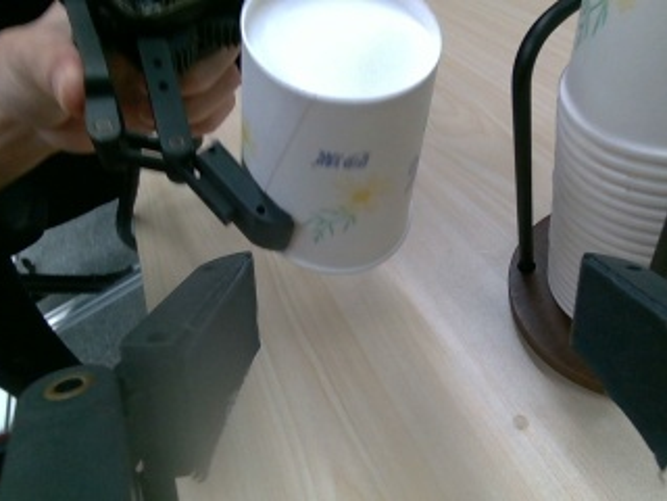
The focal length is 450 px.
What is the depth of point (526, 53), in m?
0.145
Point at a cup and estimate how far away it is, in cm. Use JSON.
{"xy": [342, 57], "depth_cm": 11.6}
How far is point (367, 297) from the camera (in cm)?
25.2
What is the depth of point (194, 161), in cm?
15.1
